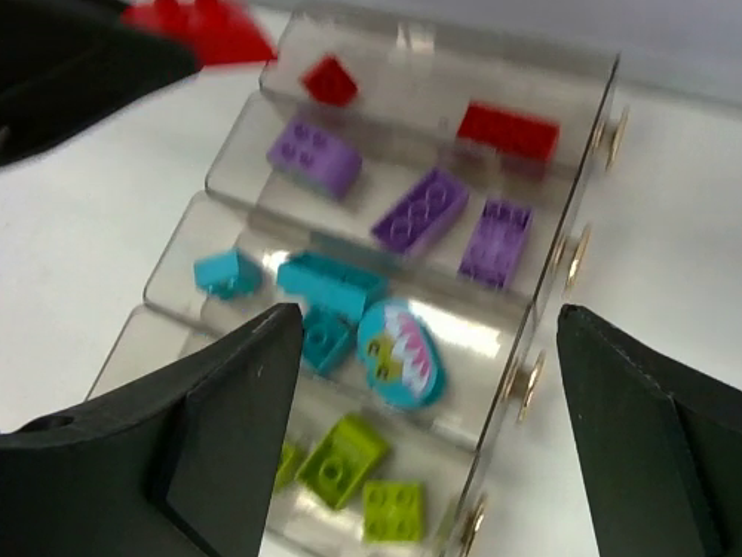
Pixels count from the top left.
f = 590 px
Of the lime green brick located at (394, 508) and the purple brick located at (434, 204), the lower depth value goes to the lime green brick.
